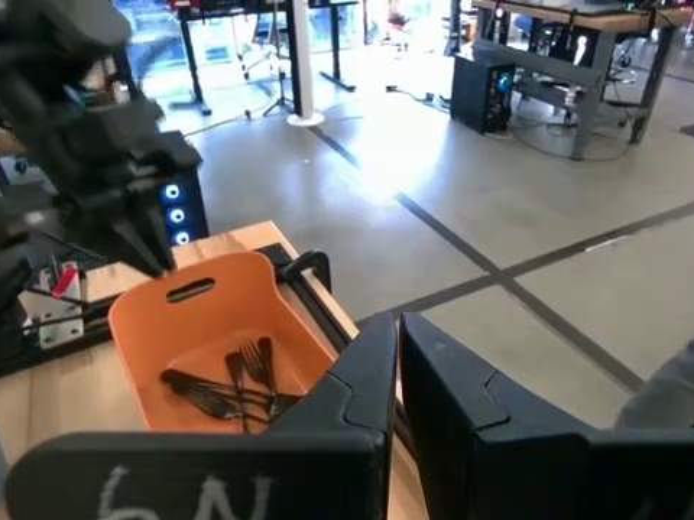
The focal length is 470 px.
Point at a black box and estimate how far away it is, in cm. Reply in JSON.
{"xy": [483, 72], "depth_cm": 349.4}
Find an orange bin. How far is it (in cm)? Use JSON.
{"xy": [194, 312], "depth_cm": 58.2}
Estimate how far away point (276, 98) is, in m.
4.48
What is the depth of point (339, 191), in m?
2.89
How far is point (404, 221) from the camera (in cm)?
256.9
